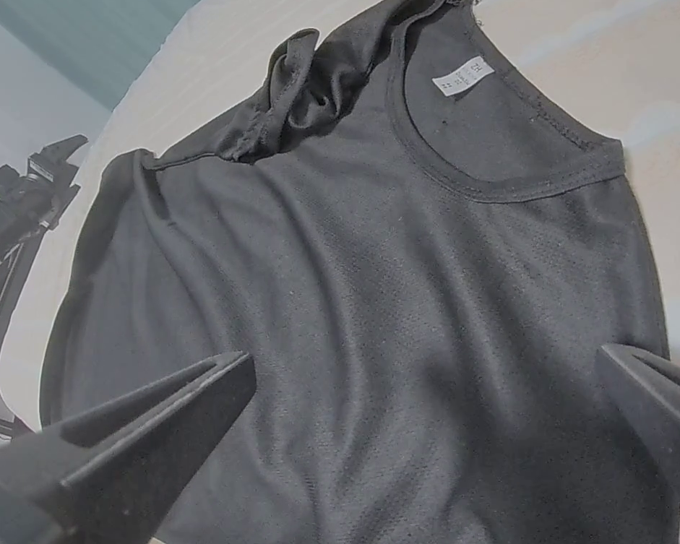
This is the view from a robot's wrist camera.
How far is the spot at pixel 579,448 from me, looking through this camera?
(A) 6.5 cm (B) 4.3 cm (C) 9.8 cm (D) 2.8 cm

(C)

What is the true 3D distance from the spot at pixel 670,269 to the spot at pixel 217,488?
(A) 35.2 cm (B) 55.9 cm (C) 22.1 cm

(C)

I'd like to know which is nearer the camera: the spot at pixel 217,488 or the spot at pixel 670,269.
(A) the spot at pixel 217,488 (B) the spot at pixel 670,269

(B)

